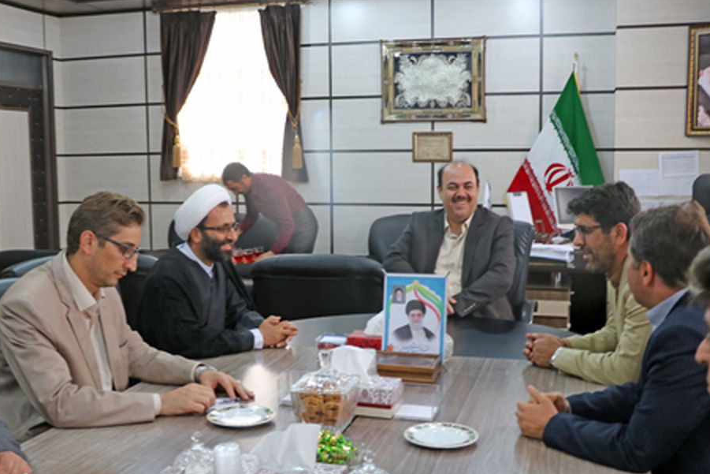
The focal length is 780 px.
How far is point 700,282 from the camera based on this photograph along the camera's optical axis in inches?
43.0

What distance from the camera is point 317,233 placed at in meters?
6.94

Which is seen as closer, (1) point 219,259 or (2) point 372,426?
(2) point 372,426

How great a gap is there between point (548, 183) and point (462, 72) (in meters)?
1.19

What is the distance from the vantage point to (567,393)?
7.82 ft

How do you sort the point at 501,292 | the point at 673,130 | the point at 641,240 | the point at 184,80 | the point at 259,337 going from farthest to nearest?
the point at 184,80
the point at 673,130
the point at 501,292
the point at 259,337
the point at 641,240

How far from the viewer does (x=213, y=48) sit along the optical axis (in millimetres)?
7179

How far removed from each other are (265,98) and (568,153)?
2710 millimetres

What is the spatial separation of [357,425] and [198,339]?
1039mm

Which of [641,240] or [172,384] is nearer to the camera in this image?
[641,240]

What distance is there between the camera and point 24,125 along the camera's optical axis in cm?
726

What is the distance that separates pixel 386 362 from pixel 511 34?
4.64 meters

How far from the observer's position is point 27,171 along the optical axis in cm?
731

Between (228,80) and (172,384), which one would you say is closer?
(172,384)

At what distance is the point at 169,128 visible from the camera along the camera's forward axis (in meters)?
7.30

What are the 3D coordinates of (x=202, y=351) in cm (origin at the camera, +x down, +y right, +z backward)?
(44, -58, -294)

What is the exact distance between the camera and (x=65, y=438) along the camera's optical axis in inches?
79.7

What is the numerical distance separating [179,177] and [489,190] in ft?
9.55

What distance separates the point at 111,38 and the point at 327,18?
84.7 inches

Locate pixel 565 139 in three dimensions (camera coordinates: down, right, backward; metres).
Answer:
(-0.80, 1.72, -6.43)

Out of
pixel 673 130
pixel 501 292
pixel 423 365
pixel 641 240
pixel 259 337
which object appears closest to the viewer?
pixel 641 240

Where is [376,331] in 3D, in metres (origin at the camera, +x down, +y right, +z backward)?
(0.34, 0.08, -2.83)

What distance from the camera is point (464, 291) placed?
12.4 ft
